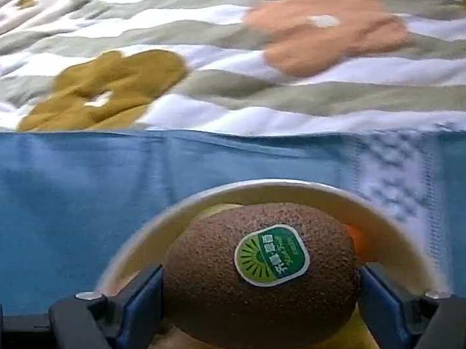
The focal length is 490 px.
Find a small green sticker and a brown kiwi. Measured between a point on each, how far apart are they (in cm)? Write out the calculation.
Small green sticker: pixel (272, 255), depth ~ 12.3 cm
Brown kiwi: pixel (291, 302), depth ~ 12.0 cm
Difference in the image plane ~ 1.3 cm
Depth difference = 12.3 - 12.0 = 0.3 cm
Straight-line distance = sqrt(difference in the image plane**2 + depth difference**2) = sqrt(1.3**2 + 0.3**2) = 1.3 cm
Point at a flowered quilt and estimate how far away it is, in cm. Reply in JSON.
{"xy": [254, 28], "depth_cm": 84.4}
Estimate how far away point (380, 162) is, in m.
0.361
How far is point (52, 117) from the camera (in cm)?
77.1
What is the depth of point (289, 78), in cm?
76.1
